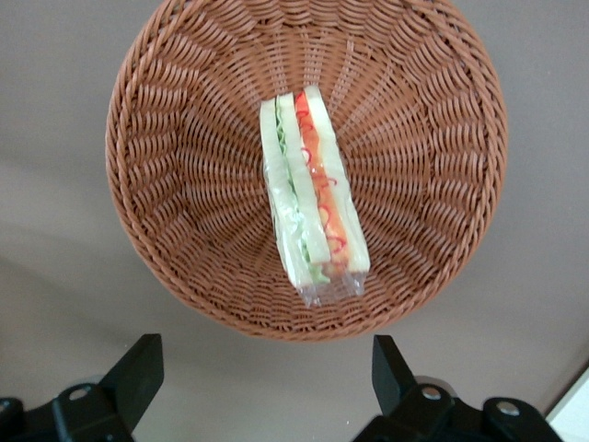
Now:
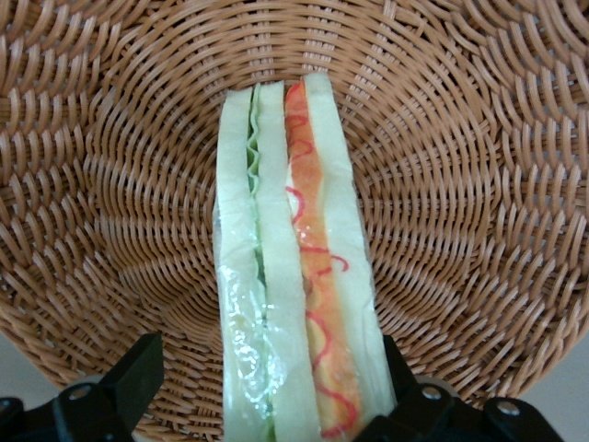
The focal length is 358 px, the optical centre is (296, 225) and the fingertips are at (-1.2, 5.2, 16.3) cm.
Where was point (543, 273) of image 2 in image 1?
[461, 192]
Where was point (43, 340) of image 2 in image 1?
[162, 259]
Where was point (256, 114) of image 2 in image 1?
[279, 112]
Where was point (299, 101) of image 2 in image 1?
[303, 102]
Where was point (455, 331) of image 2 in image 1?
[417, 242]
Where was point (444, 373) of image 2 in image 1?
[412, 269]
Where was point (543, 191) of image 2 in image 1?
[454, 142]
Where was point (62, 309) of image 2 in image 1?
[170, 243]
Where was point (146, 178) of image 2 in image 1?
[216, 158]
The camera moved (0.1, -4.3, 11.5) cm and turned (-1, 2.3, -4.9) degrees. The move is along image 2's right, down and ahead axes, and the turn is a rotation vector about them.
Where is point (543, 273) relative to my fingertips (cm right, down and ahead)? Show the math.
Same point in image 1: (461, 192)
Lens distortion: small
Without the rotation = (461, 192) rotated by (1, -2.3, 4.9) degrees = (447, 200)
Disparity in x = 447 − 543 = -96 px
Pixels from centre = 447 − 296 = 151 px
Depth = (focal length × move right − pixels from centre × move ahead) / disparity = (358 × 0.1 − 151 × 11.5) / (-96) = (35.8 − 1736.5) / (-96) = -1700.7 / (-96) = 17.7 cm
Right of the camera = (x − centre x) × depth / focal length = (543 − 296) × 17.7 / 358 = 12.2 cm
Down from the camera = (y − centre y) × depth / focal length = (273 − 225) × 17.7 / 358 = 2.4 cm
Offset = (right, down, depth) − fingertips = (12.2, 2.4, 17.7) − (-1.2, 5.2, 16.3) = (13.4, -2.8, 1.4) cm
Between the fingers? no
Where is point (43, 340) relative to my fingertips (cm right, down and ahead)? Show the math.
Same point in image 1: (162, 259)
Lens distortion: small
Without the rotation = (162, 259) rotated by (1, -2.3, 4.9) degrees = (143, 241)
Disparity in x = 143 − 43 = 100 px
Pixels from centre = 143 − 296 = -153 px
Depth = (focal length × move right − pixels from centre × move ahead) / disparity = (358 × 0.1 − (-153) × 11.5) / 100 = (35.8 − (-1759.5)) / 100 = 1795.3 / 100 = 18.0 cm
Right of the camera ≈ -12.9 cm
Down from the camera ≈ 5.8 cm
Offset = (right, down, depth) − fingertips = (-12.9, 5.8, 18.0) − (-1.2, 5.2, 16.3) = (-11.7, 0.6, 1.7) cm
Between the fingers? no
